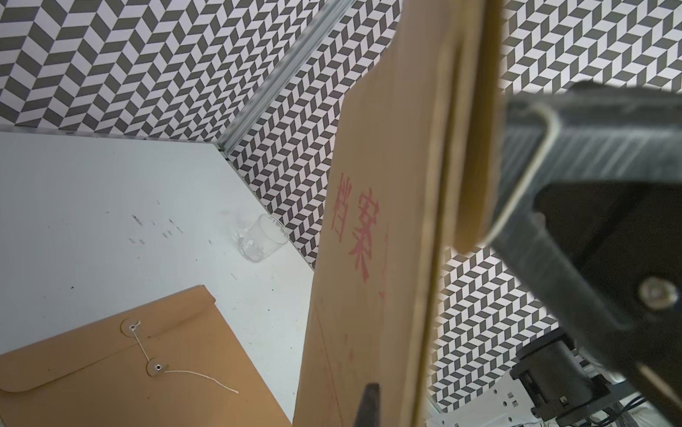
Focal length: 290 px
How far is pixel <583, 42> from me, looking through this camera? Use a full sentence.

As far as I can tell, pixel <583, 42> is 21.7 inches from the camera.

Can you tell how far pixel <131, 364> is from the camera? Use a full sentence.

Measured from the camera, pixel <131, 364> is 14.0 inches away.

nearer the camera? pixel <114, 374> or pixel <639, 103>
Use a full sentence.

Of pixel <114, 374> and pixel <639, 103>, the camera is closer to pixel <639, 103>.

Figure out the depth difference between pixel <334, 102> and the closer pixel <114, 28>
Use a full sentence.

Taking pixel <114, 28> as the reference, pixel <334, 102> is farther away by 11.5 inches.

